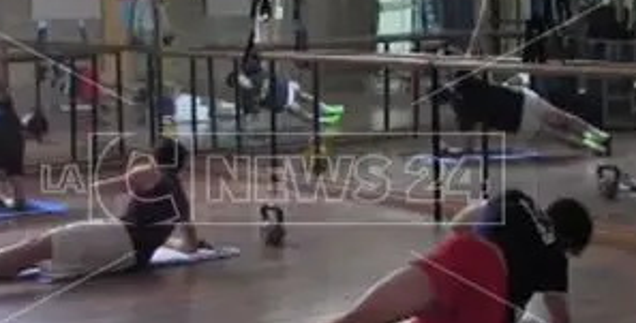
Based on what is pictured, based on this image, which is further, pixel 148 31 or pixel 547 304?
pixel 148 31

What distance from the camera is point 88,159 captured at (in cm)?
917

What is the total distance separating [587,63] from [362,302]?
2802 mm

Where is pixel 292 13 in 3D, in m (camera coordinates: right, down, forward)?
(-0.16, -0.94, 8.99)

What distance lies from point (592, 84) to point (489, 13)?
1.32 meters

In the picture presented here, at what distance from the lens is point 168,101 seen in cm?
941

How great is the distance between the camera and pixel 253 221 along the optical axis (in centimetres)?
704

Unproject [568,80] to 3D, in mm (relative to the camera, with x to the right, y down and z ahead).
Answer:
(1242, -403, 7061)

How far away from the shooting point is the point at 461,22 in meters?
8.62

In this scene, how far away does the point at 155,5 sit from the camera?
381 inches

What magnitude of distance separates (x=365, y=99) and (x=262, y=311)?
3778 mm

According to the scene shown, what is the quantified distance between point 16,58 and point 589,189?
12.5ft

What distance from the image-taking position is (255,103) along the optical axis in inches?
352

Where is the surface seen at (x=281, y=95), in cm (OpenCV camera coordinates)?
(-23, -41, 882)

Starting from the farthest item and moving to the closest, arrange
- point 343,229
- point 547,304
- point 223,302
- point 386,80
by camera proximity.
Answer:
point 386,80 → point 343,229 → point 223,302 → point 547,304

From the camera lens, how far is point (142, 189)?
565 centimetres

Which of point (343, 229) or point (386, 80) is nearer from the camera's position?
point (343, 229)

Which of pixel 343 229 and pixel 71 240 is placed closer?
pixel 71 240

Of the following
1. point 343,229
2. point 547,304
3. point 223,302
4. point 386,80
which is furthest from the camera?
point 386,80

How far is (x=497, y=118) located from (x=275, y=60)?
1.46m

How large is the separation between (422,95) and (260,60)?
36.9 inches

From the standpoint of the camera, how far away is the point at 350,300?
17.3 feet

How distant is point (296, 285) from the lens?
5.52 metres
